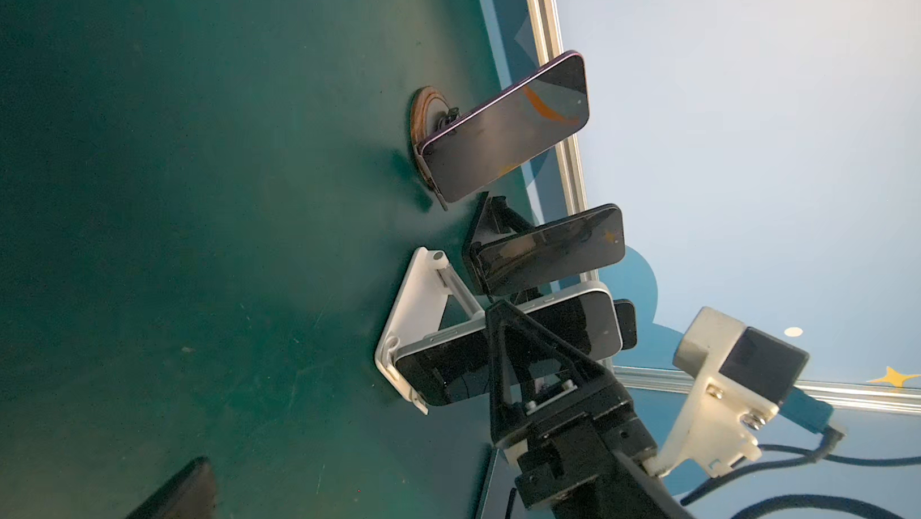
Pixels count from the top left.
Prompt: Alignment check: must the white stand at pixel <432, 281> move left or right in the picture to be in line with the fixed gripper?
1: left 2: right
Response: 1: left

Prompt: What sideways direction in this view does the phone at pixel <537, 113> need to be moved for it to be in line with the gripper?
1: right 2: left
Response: 2: left

Prompt: The white stand at pixel <432, 281> is the goal: which vertical direction on screen gets the phone there?
1: down 2: up
Response: 1: down

